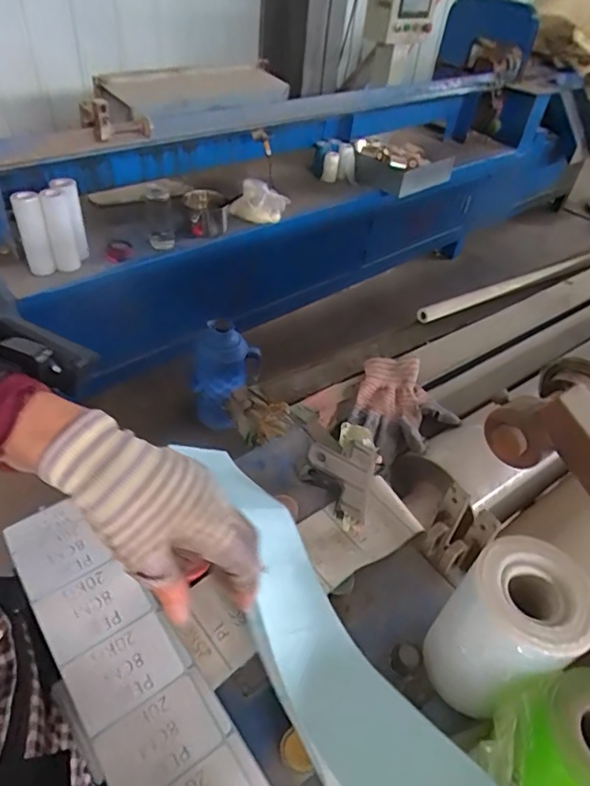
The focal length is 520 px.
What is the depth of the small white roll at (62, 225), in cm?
138.4
